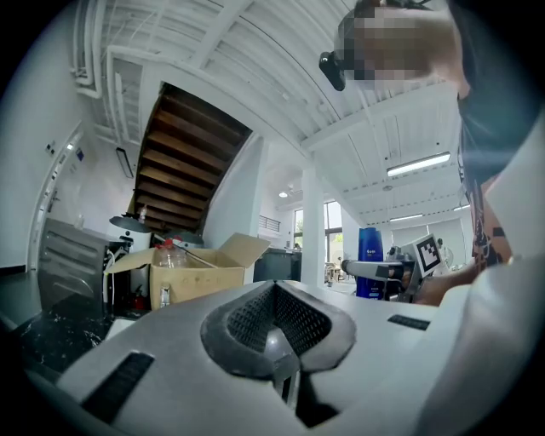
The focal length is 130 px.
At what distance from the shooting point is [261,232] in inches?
261.85

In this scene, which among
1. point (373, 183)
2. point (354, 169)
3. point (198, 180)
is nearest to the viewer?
point (198, 180)

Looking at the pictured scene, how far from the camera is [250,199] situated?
1314 millimetres

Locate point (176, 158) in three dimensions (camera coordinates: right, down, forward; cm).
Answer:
(-140.2, -85.3, 152.4)

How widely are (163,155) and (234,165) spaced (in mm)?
1124

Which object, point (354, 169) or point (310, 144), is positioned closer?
point (310, 144)

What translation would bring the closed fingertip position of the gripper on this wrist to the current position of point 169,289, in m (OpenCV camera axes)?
(-0.523, 0.309, 0.374)

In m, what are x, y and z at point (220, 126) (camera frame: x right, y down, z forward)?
(-0.668, -1.170, 1.388)

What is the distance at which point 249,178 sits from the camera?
4.839 ft

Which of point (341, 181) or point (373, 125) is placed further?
point (341, 181)

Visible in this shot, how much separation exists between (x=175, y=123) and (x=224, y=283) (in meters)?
1.860

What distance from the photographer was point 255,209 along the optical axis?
125.7cm

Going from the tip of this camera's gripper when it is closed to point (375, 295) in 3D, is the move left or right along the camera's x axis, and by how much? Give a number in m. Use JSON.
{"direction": "right", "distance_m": 0.194}

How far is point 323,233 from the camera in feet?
5.512

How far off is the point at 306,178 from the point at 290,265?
134.5 cm

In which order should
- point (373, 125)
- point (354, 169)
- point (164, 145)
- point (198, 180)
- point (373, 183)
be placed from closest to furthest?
point (373, 125)
point (164, 145)
point (198, 180)
point (354, 169)
point (373, 183)

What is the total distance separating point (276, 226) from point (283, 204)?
1.364 meters

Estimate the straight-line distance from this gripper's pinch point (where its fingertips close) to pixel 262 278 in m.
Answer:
1.279

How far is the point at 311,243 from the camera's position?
1.624m

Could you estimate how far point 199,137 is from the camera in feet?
4.537

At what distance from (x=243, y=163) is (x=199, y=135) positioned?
0.716m

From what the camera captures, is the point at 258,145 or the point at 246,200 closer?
the point at 246,200

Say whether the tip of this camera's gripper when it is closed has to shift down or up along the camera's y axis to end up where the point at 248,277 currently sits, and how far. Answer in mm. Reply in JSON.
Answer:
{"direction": "down", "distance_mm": 475}

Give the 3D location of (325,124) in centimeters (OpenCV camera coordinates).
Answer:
(72.7, -127.7, 147.6)

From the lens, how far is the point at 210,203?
2.608 metres

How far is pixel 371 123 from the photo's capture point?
1100 mm

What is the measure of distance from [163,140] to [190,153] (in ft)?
1.386
